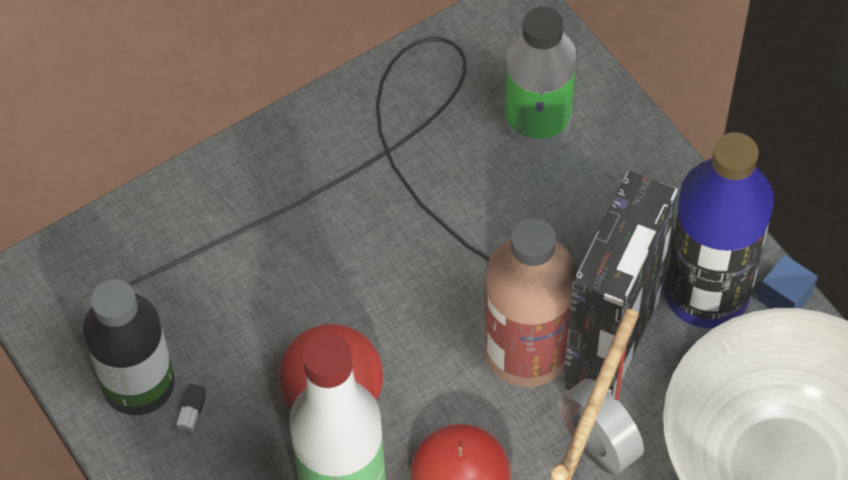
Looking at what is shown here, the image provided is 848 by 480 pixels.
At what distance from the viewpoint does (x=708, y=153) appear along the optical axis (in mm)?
2665

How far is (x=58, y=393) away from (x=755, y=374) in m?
0.510

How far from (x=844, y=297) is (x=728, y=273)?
2.469ft

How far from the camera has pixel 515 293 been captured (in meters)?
1.428

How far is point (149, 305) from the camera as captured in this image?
4.794 feet

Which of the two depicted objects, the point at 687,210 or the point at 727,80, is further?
the point at 727,80

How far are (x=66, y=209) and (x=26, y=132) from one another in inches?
5.24

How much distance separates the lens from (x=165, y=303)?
157.1cm

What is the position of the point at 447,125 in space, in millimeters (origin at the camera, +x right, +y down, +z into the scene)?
(19, -91, 1648)

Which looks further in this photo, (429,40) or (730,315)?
(429,40)

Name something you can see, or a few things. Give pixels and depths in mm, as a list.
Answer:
- bottle (528, 305): 1430 mm

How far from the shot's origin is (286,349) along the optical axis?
4.900 feet

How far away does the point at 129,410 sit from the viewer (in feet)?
4.977

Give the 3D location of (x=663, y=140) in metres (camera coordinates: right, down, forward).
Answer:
(0.188, -0.078, 1.638)

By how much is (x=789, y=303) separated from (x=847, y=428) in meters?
0.102

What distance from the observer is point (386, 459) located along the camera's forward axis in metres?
1.502

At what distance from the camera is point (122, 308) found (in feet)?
4.667
